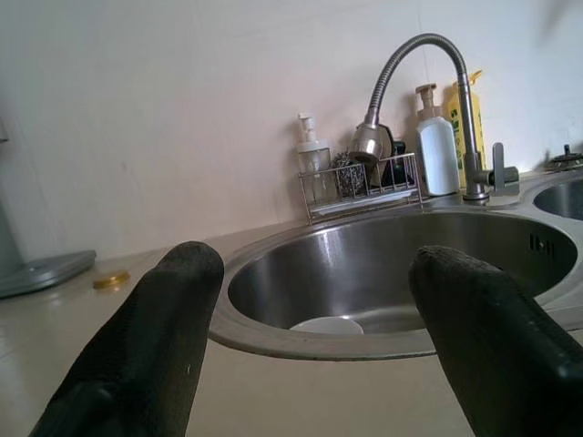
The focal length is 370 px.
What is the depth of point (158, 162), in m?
0.683
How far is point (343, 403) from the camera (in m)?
0.191
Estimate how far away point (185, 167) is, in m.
0.683
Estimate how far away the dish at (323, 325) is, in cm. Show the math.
True span: about 9.7 cm
Opposite edges: (293, 325), (361, 325)
Span in the image = 361 - 293 = 68 px
Distance from the camera = focal length * true span / span in the image = 370 * 9.7 / 68 = 52.8 cm
